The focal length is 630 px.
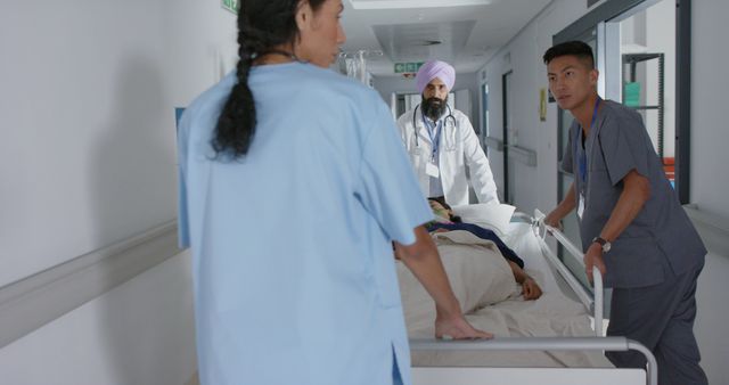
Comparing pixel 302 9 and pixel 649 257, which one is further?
pixel 649 257

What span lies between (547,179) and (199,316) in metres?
5.11

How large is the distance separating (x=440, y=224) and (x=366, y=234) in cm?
197

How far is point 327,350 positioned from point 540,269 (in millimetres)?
2012

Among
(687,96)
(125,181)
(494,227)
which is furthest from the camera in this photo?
(494,227)

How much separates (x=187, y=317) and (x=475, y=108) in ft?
41.7

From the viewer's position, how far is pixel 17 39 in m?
1.51

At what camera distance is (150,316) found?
221cm

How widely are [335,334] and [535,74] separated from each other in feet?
18.5

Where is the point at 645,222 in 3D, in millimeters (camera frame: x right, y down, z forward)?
(966, 104, 2162)

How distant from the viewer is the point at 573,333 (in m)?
1.96

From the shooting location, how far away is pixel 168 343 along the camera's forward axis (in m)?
2.35

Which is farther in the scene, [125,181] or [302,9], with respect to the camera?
[125,181]

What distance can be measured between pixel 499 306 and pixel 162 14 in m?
1.68

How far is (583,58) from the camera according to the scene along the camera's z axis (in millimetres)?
2293

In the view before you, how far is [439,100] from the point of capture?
13.4 ft

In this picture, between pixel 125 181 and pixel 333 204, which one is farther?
pixel 125 181

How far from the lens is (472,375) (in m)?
1.56

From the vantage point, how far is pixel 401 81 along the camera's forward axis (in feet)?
49.6

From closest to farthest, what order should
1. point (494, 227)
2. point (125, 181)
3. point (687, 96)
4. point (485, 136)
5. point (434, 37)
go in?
point (125, 181), point (687, 96), point (494, 227), point (434, 37), point (485, 136)

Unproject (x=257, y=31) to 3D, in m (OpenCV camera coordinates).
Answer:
(-0.20, -0.30, 1.16)

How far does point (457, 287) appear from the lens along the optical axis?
2.25m

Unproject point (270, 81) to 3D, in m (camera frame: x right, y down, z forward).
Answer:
(-0.17, -0.20, 1.14)
